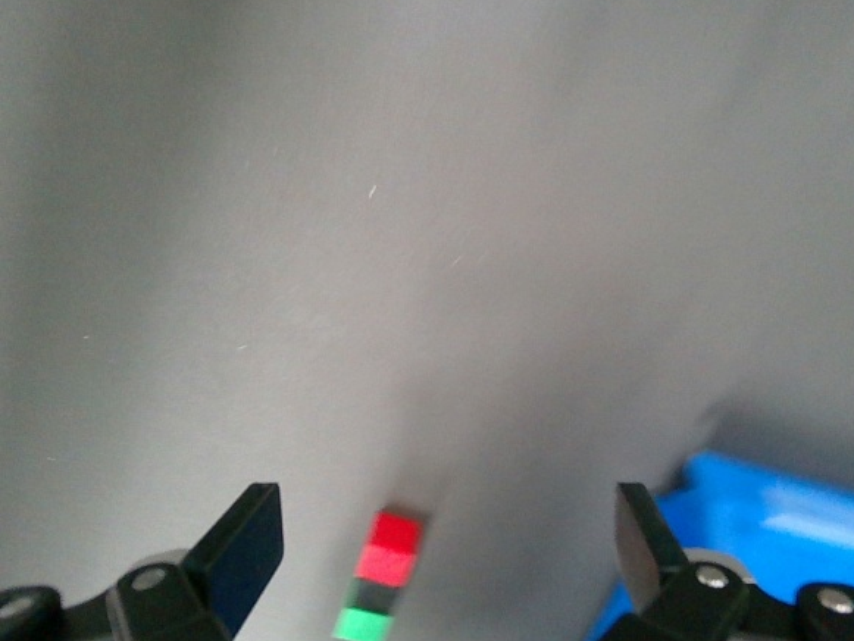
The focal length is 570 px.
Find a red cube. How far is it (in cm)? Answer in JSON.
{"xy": [390, 552], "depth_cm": 42.9}
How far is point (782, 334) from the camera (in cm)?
40.6
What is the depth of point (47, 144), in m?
0.352
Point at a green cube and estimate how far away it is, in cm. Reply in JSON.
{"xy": [357, 625], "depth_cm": 47.7}
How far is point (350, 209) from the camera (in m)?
0.369
